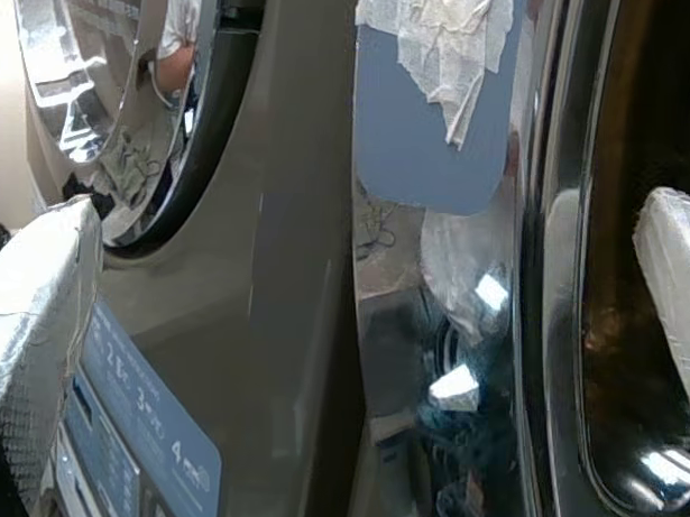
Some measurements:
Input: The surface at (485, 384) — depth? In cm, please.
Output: Roughly 22.4 cm.
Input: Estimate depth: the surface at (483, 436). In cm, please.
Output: Roughly 22.7 cm.
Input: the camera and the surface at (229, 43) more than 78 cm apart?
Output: No.
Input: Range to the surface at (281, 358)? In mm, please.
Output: Roughly 377 mm.
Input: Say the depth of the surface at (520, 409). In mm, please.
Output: Roughly 217 mm.
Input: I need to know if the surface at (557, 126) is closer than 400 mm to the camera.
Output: Yes.
